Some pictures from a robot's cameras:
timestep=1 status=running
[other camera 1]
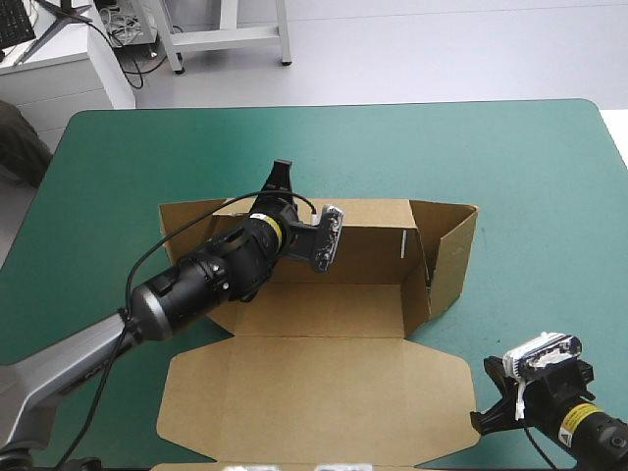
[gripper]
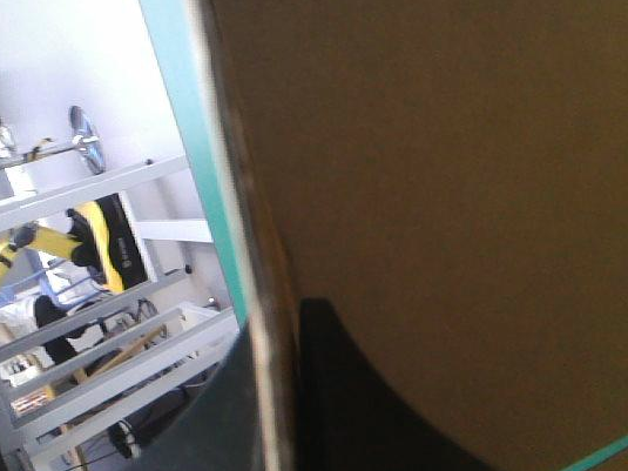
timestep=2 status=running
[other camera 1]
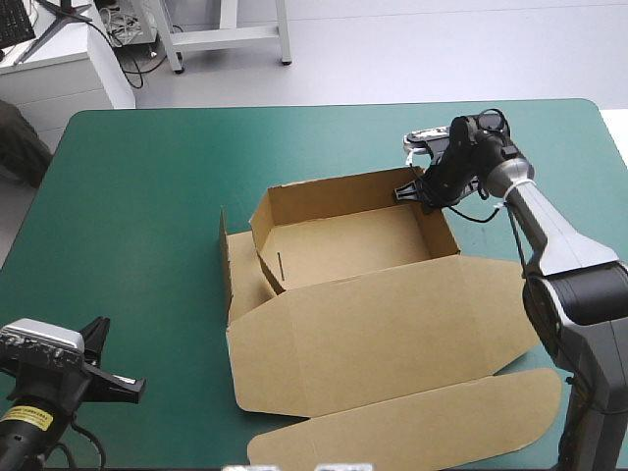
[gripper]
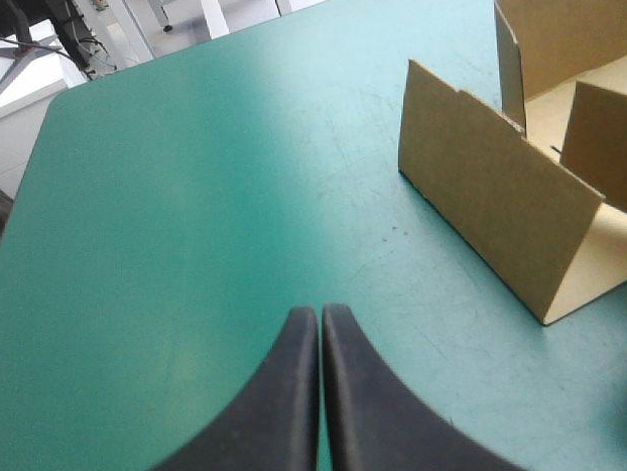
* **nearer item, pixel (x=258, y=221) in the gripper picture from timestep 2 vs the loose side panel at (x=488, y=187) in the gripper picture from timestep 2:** The loose side panel at (x=488, y=187) in the gripper picture from timestep 2
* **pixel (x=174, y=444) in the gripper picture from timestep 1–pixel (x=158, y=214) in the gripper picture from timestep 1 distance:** 2.61 m
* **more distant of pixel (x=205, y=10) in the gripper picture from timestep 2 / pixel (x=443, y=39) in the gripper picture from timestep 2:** Pixel (x=205, y=10) in the gripper picture from timestep 2
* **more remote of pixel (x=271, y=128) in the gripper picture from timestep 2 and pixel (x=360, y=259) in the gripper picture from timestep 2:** Pixel (x=271, y=128) in the gripper picture from timestep 2
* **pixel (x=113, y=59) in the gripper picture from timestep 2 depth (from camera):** 1.83 m
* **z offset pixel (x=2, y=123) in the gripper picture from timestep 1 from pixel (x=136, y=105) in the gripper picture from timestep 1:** 2.10 m
